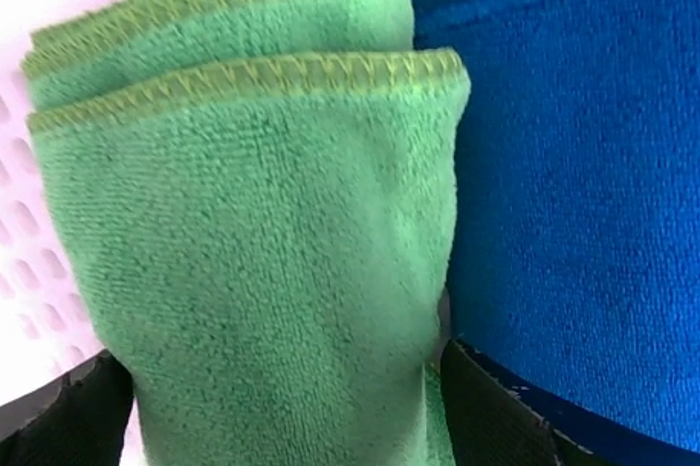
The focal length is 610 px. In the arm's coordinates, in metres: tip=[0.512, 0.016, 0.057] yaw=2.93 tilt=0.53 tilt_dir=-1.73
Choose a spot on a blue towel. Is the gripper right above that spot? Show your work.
Blue towel: at (609, 171)
Spot straight below the gripper: (288, 343)
Error right in the picture: about 0.062 m
Error up in the picture: about 0.046 m
Picture right, in the arm's axes = (cos(yaw), sin(yaw)) = (cos(2.93), sin(2.93)) = (-0.978, 0.210)
Picture up, in the arm's axes = (-sin(yaw), cos(yaw)) = (-0.210, -0.978)
Move = error right * picture right + error up * picture up = 0.062 * (-0.978, 0.210) + 0.046 * (-0.210, -0.978) = (-0.070, -0.032) m
Target = tip + move = (0.512, 0.016) + (-0.070, -0.032) = (0.442, -0.016) m
Distance to move = sqrt((-0.070)^2 + (-0.032)^2) = 0.077 m
Lined up (within 0.02 m)? 0.077 >= 0.02, so no
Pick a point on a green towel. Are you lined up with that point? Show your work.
Green towel: at (257, 294)
Spot straight below the gripper: (288, 343)
Error right in the picture: about -0.004 m
Error up in the picture: about 0.026 m
Picture right, in the arm's axes = (cos(yaw), sin(yaw)) = (cos(2.93), sin(2.93)) = (-0.978, 0.210)
Picture up, in the arm's axes = (-sin(yaw), cos(yaw)) = (-0.210, -0.978)
Move = error right * picture right + error up * picture up = -0.004 * (-0.978, 0.210) + 0.026 * (-0.210, -0.978) = (-0.002, -0.026) m
Target = tip + move = (0.512, 0.016) + (-0.002, -0.026) = (0.510, -0.010) m
Distance to move = sqrt((-0.002)^2 + (-0.026)^2) = 0.026 m
Lined up (within 0.02 m)? 0.026 >= 0.02, so no
